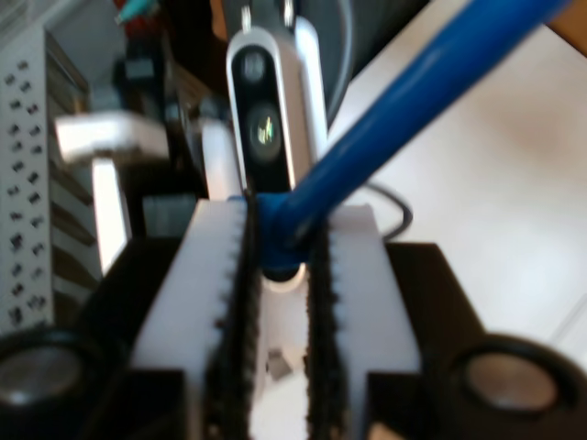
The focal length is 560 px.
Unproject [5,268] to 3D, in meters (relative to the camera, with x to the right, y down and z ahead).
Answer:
(-1.501, 0.256, 2.873)

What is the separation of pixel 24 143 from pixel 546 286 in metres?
2.832

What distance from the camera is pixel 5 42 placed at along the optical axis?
3.590m

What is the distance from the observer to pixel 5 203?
9.887 ft

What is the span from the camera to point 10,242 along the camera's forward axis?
9.592 ft

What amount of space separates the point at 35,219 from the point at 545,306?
2538mm

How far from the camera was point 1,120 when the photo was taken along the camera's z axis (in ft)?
10.667

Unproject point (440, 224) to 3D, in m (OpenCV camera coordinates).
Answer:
(0.389, 0.017, 1.549)

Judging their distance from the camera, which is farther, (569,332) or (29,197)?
(29,197)

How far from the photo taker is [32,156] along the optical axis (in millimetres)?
3131

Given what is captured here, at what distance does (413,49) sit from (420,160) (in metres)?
0.427

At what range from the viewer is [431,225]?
60.94 inches

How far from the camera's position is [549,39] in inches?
69.91

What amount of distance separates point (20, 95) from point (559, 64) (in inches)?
117.76

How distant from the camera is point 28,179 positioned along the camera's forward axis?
3.071 metres

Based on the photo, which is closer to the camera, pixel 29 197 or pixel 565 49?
pixel 565 49

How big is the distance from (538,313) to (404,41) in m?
0.933

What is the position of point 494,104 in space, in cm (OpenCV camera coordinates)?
(58.3, -34.2, 168.3)

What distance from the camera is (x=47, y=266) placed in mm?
2870

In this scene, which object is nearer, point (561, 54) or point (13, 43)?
point (561, 54)

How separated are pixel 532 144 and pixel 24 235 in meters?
2.501
